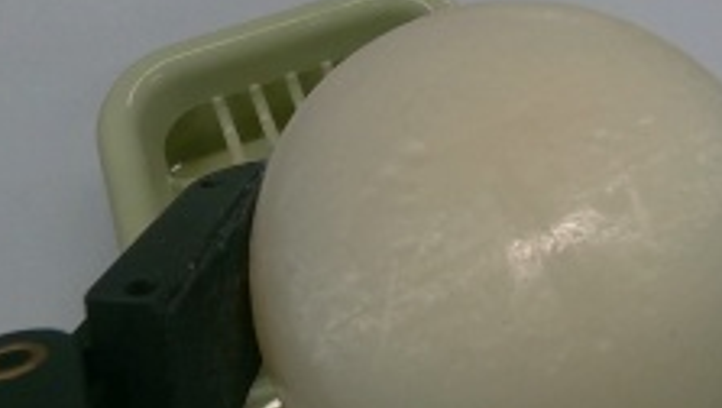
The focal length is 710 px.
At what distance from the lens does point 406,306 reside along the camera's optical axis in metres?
0.071

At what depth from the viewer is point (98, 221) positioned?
178 millimetres

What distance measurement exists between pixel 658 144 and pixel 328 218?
0.036 m

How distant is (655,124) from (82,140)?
0.504 ft

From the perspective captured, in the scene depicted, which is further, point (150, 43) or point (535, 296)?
point (150, 43)

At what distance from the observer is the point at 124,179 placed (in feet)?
0.479

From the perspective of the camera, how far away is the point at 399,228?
7.3cm

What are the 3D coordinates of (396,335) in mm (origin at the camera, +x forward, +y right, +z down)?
(70, 4, 13)

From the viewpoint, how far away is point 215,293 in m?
0.077

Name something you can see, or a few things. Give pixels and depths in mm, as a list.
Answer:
- pale green soap dish (221, 98): 164 mm

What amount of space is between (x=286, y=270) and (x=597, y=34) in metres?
0.044

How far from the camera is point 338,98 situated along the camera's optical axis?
0.083m

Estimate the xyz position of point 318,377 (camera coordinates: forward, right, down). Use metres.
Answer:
(0.073, -0.004, 0.017)

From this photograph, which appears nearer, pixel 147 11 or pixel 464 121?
pixel 464 121

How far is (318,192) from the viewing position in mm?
78

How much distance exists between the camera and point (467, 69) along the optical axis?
7.8cm

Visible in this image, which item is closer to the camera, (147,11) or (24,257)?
(24,257)
